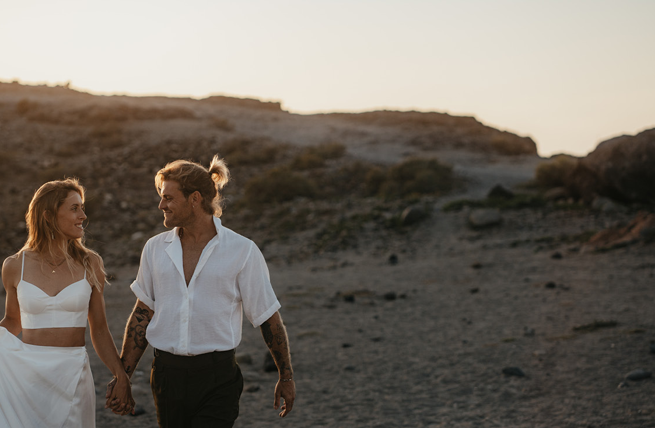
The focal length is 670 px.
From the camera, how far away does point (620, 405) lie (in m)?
5.73

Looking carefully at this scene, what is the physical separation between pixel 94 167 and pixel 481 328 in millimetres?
18545

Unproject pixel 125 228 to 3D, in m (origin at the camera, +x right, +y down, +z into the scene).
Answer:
(-5.37, 0.39, 17.56)

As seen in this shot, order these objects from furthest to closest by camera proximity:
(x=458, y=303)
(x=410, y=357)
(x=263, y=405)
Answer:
1. (x=458, y=303)
2. (x=410, y=357)
3. (x=263, y=405)

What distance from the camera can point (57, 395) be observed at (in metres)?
3.02

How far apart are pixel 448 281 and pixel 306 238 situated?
4.46 m

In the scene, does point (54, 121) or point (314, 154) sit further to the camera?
point (54, 121)

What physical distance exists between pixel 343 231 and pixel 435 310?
566cm

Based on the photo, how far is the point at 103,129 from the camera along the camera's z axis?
1121 inches

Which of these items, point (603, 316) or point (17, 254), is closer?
point (17, 254)

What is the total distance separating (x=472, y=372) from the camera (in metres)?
7.02

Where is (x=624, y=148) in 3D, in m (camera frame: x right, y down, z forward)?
(6.95, -1.52, 16.11)

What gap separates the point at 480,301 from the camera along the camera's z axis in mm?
10236

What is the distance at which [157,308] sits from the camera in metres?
3.04

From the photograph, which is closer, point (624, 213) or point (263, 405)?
point (263, 405)

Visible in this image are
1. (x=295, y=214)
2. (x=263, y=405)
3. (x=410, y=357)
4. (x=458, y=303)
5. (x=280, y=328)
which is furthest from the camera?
(x=295, y=214)

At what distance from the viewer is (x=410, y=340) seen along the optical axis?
8.44 m

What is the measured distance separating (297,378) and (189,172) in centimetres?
451

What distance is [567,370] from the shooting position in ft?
22.4

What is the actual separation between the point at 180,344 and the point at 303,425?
10.1 ft

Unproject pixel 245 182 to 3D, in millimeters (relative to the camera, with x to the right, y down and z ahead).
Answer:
(-2846, -1087, 23049)

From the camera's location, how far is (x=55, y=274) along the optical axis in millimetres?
3166

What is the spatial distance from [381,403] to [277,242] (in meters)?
9.43
